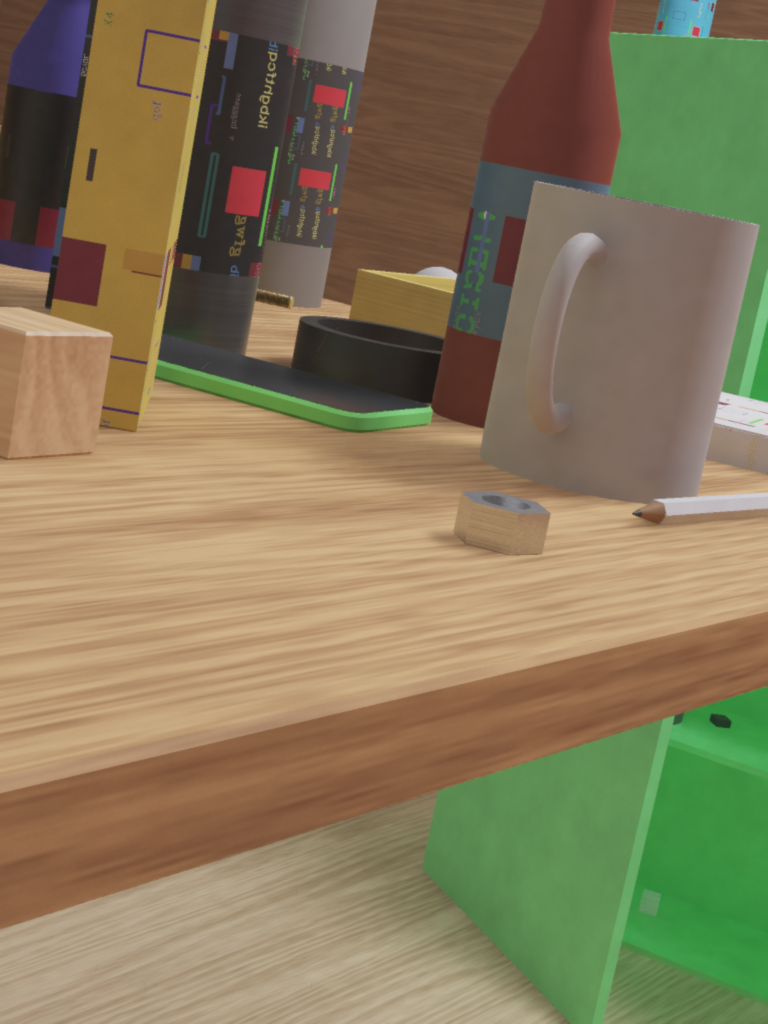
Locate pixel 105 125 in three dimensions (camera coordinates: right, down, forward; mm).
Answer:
(-95, -132, 607)

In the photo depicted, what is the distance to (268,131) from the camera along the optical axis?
33.22 inches

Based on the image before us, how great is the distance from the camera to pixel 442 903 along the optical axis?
229.2 cm

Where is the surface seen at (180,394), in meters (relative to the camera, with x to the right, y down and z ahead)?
(-0.083, -0.048, 0.732)

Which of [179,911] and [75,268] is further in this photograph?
[179,911]

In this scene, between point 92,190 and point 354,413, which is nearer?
point 92,190

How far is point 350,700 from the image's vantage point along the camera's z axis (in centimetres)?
38.3

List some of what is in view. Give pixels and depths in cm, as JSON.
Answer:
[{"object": "cube", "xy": [50, 385], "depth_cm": 55.4}]

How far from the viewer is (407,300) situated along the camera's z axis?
0.970 metres

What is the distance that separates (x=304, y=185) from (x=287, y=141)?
0.030 metres

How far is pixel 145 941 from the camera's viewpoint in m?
2.034

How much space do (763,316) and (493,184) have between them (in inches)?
43.37

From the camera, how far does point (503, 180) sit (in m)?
0.782

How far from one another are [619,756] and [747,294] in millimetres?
529

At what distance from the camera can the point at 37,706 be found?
0.341 m

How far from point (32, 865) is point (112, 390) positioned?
33.2 cm

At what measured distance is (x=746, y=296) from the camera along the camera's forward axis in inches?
72.71

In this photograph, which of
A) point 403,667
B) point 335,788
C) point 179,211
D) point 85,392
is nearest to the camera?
point 335,788
